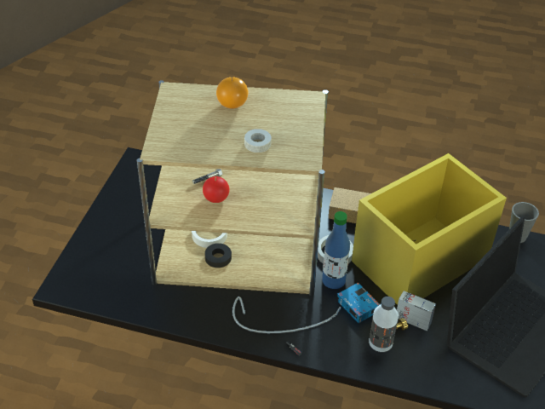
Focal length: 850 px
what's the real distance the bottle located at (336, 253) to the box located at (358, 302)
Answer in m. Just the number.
0.14
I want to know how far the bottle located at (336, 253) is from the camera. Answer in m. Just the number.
2.04
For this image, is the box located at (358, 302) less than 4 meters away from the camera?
Yes.
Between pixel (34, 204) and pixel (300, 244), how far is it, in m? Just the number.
1.48
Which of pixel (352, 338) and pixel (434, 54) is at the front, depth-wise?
pixel (352, 338)
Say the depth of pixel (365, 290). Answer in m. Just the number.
2.13
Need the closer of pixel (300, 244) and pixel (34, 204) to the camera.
pixel (300, 244)
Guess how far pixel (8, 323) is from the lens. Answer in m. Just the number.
2.90
